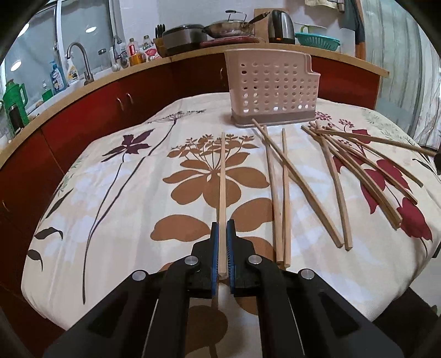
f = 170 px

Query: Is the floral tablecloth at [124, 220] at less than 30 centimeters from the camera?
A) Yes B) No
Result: A
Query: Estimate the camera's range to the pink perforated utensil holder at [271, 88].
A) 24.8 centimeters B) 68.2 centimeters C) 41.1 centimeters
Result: A
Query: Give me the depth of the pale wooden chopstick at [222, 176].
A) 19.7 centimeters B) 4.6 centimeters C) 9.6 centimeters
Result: A
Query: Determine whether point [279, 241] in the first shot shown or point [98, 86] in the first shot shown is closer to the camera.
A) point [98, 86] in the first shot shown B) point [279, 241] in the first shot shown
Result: B
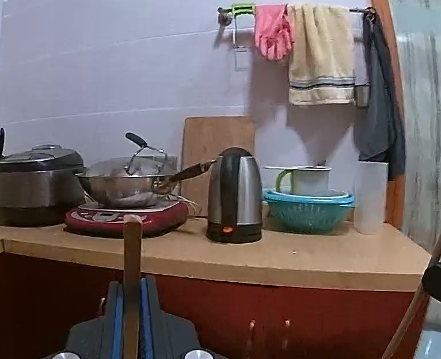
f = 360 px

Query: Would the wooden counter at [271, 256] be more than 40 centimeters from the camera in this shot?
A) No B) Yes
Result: B
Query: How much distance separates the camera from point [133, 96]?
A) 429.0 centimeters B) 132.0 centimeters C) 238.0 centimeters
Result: B
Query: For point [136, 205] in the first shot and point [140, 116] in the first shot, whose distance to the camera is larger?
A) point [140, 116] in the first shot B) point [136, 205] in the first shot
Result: A
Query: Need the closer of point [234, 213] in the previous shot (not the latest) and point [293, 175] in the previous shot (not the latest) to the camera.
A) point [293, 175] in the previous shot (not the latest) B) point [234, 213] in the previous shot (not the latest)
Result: B
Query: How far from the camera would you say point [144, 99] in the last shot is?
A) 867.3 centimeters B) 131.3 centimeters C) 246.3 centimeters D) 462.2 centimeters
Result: B
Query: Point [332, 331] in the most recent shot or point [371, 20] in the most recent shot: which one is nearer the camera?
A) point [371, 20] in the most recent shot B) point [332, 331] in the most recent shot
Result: B
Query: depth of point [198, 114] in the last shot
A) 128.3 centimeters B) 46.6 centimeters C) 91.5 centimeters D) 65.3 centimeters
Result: A
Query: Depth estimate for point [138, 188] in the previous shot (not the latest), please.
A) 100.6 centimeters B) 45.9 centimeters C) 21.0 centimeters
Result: C
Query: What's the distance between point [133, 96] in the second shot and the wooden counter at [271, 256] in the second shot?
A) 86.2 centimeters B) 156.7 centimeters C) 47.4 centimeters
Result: A
